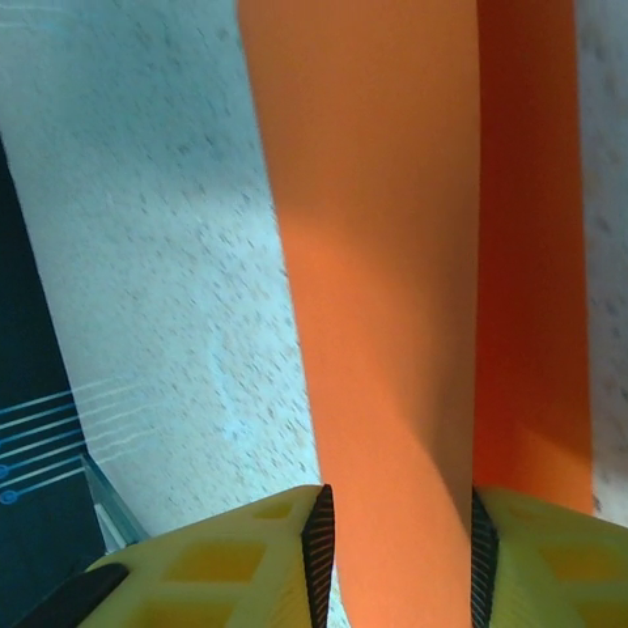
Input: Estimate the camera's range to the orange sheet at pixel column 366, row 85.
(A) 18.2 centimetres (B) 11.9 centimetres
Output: B
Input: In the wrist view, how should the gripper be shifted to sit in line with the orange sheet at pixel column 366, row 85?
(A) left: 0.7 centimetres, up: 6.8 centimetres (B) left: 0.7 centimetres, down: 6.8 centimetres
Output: A
